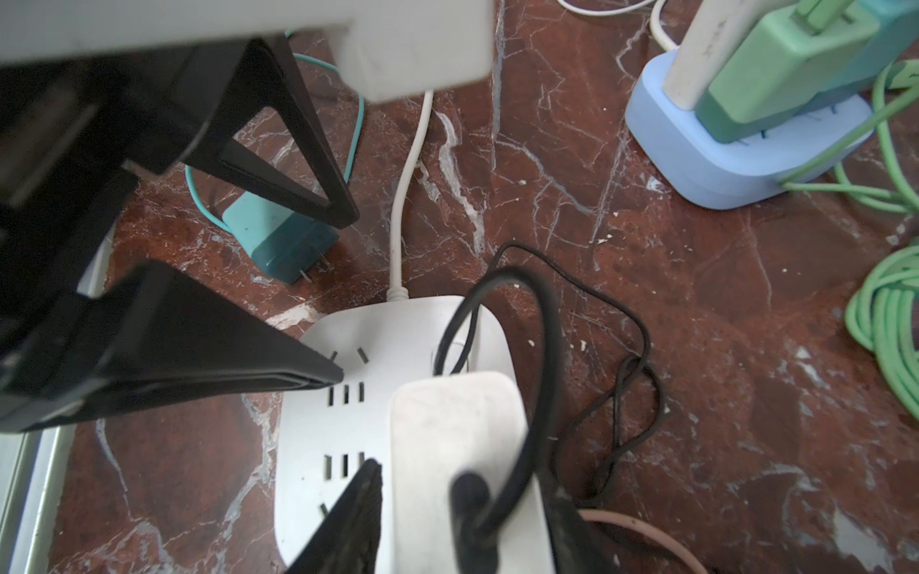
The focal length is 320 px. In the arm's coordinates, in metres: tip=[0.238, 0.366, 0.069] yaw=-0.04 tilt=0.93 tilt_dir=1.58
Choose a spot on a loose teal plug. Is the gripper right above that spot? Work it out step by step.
Loose teal plug: at (278, 238)
Where the gripper would land: (444, 473)
Gap right in the image ≈ -0.089 m
Gap up in the image ≈ 0.102 m
Image right, in the arm's axes = (cos(yaw), sin(yaw)) = (cos(-0.04), sin(-0.04)) = (0.999, -0.040)
Image up, in the arm's axes = (-sin(yaw), cos(yaw)) = (0.040, 0.999)
Move = gap right · image right + gap up · image up = -0.089 · (0.999, -0.040) + 0.102 · (0.040, 0.999) = (-0.085, 0.105) m
Target = tip + move = (0.238, 0.366) + (-0.085, 0.105) = (0.153, 0.471) m
Distance to move = √((-0.085)² + 0.105²) = 0.135 m
Lined up (within 0.02 m)? 0.135 ≥ 0.02, so no
